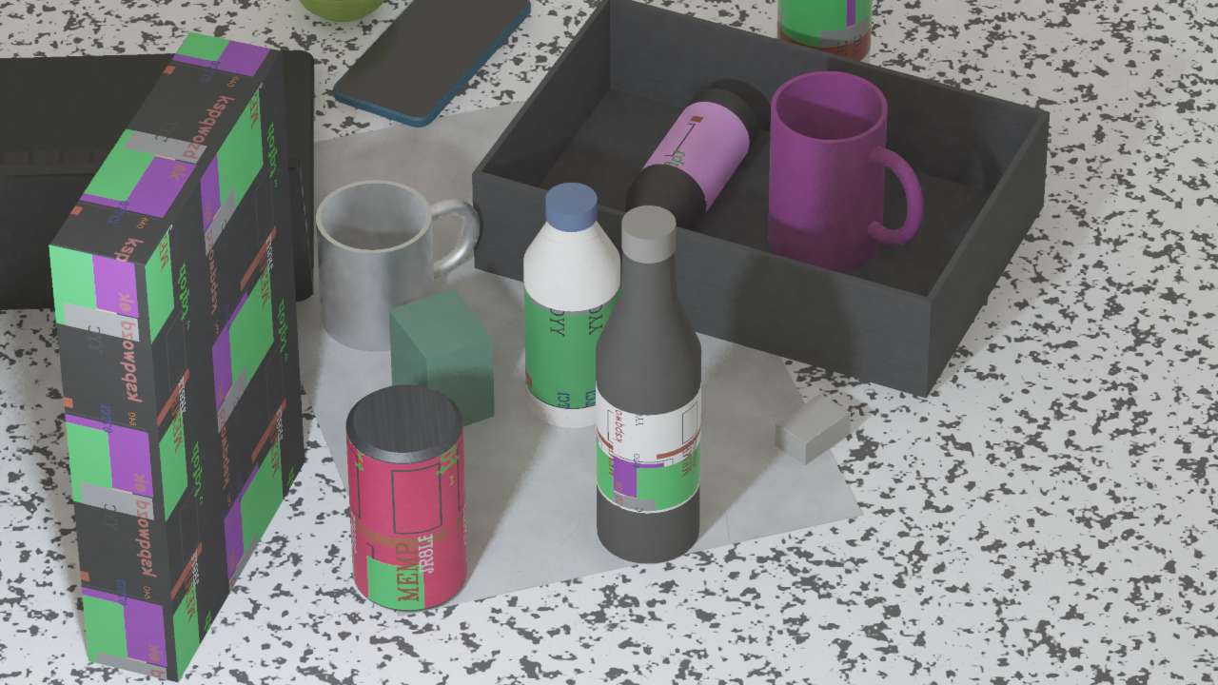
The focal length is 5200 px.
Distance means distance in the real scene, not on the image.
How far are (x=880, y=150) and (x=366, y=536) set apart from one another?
1.407 feet

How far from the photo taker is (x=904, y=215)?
3.247 meters

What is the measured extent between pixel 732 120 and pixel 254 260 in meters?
0.448

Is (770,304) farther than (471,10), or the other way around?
(471,10)

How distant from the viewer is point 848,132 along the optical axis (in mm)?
3214

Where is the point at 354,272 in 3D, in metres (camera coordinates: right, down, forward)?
(-0.153, -0.042, 3.115)

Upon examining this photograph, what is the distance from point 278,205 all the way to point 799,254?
407 millimetres

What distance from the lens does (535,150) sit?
127.80 inches

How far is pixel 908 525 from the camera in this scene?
9.961 ft

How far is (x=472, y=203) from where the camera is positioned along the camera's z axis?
3262 millimetres

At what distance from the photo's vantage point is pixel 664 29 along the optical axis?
329.5 cm

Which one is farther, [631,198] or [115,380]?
[631,198]

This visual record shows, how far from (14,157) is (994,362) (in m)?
0.635

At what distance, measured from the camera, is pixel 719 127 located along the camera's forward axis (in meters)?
3.242

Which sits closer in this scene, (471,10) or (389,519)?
(389,519)

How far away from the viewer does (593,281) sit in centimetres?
303.2

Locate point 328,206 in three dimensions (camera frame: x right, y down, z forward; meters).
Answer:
(-0.170, -0.082, 3.145)
